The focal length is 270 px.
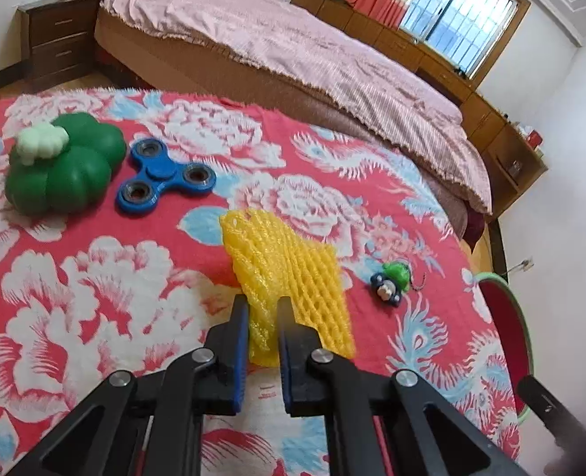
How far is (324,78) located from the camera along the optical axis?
0.687 metres

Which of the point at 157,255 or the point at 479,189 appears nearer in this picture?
the point at 157,255

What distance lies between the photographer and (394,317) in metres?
0.190

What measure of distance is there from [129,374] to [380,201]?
0.263 meters

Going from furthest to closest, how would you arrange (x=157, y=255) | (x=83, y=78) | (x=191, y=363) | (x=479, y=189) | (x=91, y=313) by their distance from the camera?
(x=83, y=78) → (x=479, y=189) → (x=157, y=255) → (x=91, y=313) → (x=191, y=363)

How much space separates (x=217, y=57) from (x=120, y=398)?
2.986 ft

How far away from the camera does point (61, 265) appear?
0.110m

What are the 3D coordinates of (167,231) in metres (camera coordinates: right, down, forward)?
(-0.076, -0.004, 0.153)

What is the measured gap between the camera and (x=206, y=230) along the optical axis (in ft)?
0.544

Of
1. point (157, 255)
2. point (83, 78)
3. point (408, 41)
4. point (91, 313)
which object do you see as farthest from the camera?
point (408, 41)

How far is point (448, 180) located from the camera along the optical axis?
2.095ft

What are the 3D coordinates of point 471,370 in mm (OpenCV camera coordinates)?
(169, 122, 191)

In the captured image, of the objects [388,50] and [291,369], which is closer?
[291,369]

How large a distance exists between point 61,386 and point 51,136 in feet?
0.461

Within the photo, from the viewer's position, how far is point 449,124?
101.1cm

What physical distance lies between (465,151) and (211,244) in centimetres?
86.3

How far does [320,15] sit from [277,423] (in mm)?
3414

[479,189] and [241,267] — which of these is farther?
[479,189]

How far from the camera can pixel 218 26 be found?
0.718 meters

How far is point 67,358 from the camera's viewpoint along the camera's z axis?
88 mm

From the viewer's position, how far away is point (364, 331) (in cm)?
17.1

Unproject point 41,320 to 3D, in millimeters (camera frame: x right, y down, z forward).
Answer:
(-125, 44, 89)

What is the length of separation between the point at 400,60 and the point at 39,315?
315.0cm
